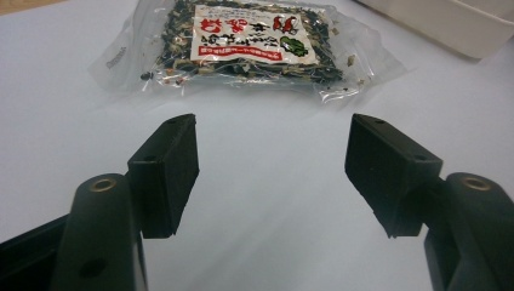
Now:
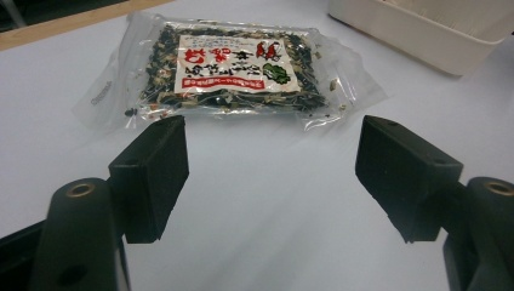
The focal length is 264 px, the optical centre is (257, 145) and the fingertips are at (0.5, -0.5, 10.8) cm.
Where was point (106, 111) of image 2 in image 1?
[122, 74]
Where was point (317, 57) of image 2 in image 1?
[334, 33]
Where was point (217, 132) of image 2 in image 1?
[233, 101]
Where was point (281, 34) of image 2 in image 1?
[298, 10]
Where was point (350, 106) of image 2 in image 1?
[369, 80]
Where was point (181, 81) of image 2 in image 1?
[197, 49]
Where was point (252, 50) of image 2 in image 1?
[269, 23]
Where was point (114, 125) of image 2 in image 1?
[130, 88]
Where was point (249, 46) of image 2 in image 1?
[265, 19]
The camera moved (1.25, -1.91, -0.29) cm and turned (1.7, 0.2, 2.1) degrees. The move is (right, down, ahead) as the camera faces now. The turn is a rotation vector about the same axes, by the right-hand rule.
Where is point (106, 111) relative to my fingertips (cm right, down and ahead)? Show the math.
Same point in image 1: (122, 74)
Lens distortion: small
Without the rotation = (122, 74) rotated by (-1.7, -0.2, -2.1) degrees = (119, 87)
Disparity in y = 87 − 111 = -24 px
Pixels from centre = 87 − 145 = -58 px
Depth = (focal length × move down − pixels from centre × move ahead) / disparity = (264 × (-1.91) − (-58) × (-0.29)) / (-24) = (-504.24 − 16.82) / (-24) = -521.06 / (-24) = 21.7 cm
Right of the camera = (x − centre x) × depth / focal length = (106 − 257) × 21.7 / 264 = -12.4 cm
Down from the camera = (y − centre y) × depth / focal length = (111 − 145) × 21.7 / 264 = -2.8 cm
From the fingertips = (right, down, depth) − fingertips = (-12.4, -2.8, 21.7) − (0.5, -0.5, 10.8) = (-12.9, -2.3, 10.9) cm
Would closing now pinch that exact spot? no
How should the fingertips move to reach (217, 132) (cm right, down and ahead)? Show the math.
Same point in image 1: (233, 101)
Lens distortion: small
Without the rotation = (233, 101) rotated by (-1.7, -0.2, -2.1) degrees = (231, 110)
Disparity in y = 110 − 132 = -22 px
Pixels from centre = 110 − 145 = -35 px
Depth = (focal length × move down − pixels from centre × move ahead) / disparity = (264 × (-1.91) − (-35) × (-0.29)) / (-22) = (-504.24 − 10.15) / (-22) = -514.39 / (-22) = 23.4 cm
Right of the camera = (x − centre x) × depth / focal length = (217 − 257) × 23.4 / 264 = -3.5 cm
Down from the camera = (y − centre y) × depth / focal length = (132 − 145) × 23.4 / 264 = -1.2 cm
From the fingertips = (right, down, depth) − fingertips = (-3.5, -1.2, 23.4) − (0.5, -0.5, 10.8) = (-4.0, -0.7, 12.6) cm
Would closing now pinch that exact spot? no
